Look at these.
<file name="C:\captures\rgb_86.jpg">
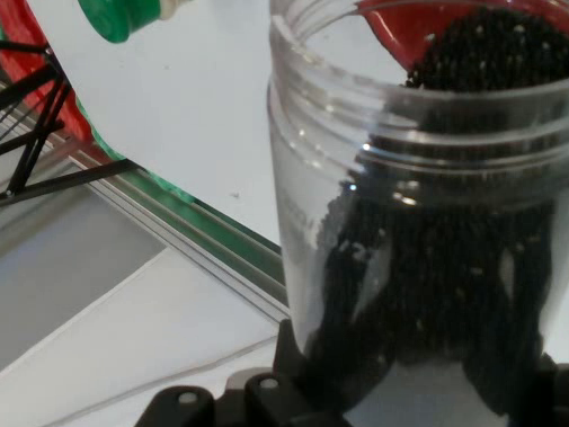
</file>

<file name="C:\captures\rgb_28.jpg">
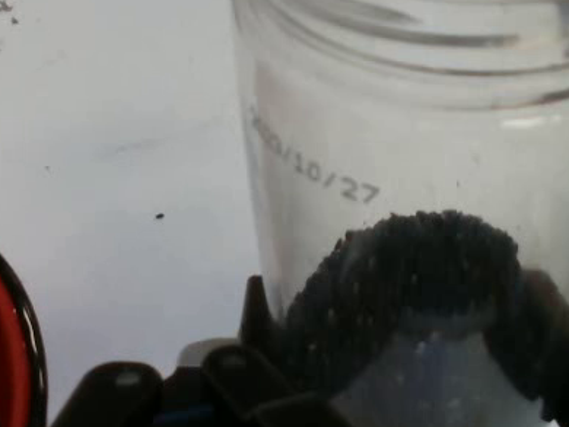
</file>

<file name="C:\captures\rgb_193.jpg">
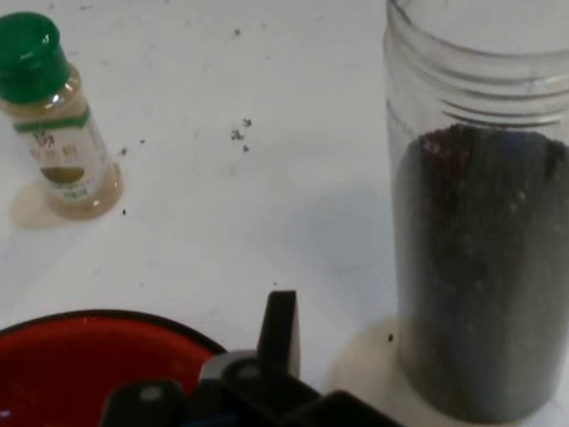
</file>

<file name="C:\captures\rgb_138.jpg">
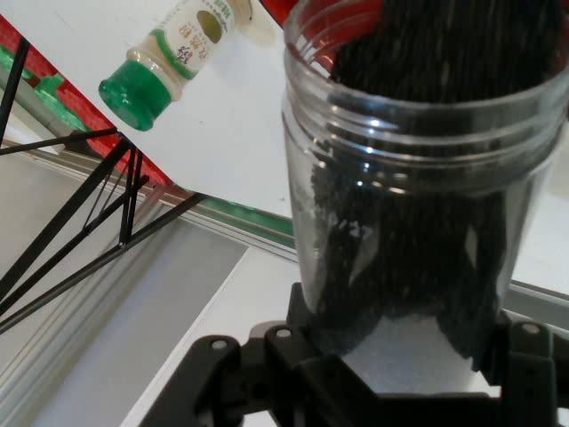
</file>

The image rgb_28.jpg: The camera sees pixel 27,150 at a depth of 34.6 cm.
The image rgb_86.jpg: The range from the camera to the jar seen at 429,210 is 12.5 cm.
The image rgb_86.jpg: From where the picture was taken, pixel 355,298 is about 13.5 cm away.
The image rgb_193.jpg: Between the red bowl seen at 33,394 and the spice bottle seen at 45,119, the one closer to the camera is the red bowl.
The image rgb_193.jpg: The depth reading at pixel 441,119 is 18.6 cm.
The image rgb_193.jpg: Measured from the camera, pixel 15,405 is 28.7 cm away.
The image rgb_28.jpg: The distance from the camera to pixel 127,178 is 33.5 cm.
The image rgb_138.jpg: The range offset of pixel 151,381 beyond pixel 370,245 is 75.0 cm.
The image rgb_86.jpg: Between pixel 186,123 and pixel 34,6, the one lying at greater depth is pixel 34,6.
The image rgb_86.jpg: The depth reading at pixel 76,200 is 109.4 cm.
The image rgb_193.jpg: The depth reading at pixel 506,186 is 19.6 cm.
